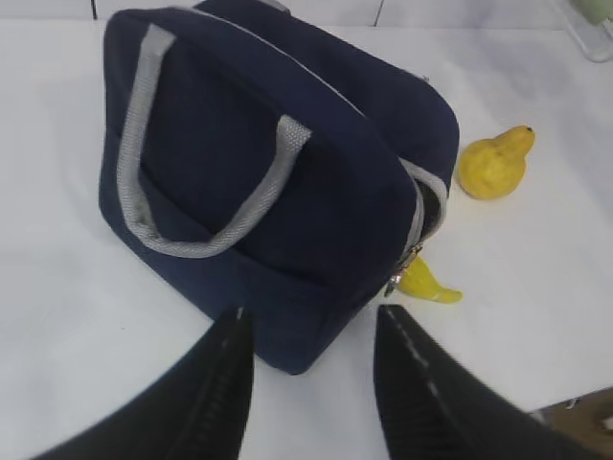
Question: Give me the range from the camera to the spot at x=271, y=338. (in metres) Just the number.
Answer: 0.291

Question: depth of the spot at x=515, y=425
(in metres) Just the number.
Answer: 0.069

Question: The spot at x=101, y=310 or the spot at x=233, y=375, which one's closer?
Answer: spot at x=233, y=375

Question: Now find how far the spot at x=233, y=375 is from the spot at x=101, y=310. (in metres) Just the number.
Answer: 0.239

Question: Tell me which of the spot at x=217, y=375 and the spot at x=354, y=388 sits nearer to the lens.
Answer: spot at x=217, y=375

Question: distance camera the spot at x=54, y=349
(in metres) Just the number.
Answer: 0.278

